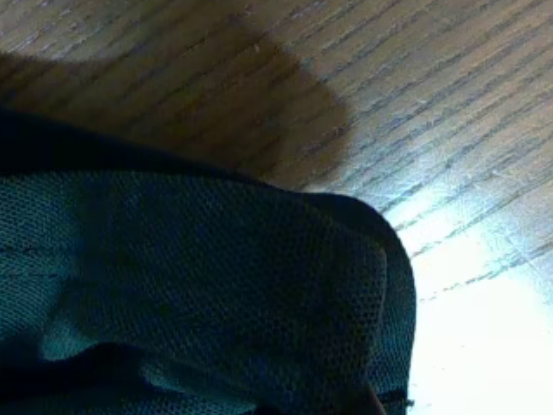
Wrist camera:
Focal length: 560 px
Judging from the image, how far is the point at column 104, row 414 from the point at column 21, row 183 (cm)? Answer in JSON.
=> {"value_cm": 5.0}
Could you estimate how far the point at column 487, row 153 is from the camera (cm)? Answer in JSON.
=> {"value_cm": 12.5}
What distance is the point at column 28, row 217 from the camera at (cm)? Answer in JSON.
=> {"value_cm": 11.2}
How far from the point at column 247, row 87 is the point at column 14, row 400 (cm)? Answer in JSON.
=> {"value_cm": 8.7}
Depth reading at the point at column 21, row 183 (cm)? Answer in JSON.
=> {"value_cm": 11.0}
How much distance separates the camera from the point at column 247, row 87 (cm)? Answer in JSON.
=> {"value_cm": 12.0}
What is the true 3D distance from the point at column 430, row 2 to the point at column 487, row 153 (cm)? Answer in JSON.
=> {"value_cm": 3.6}
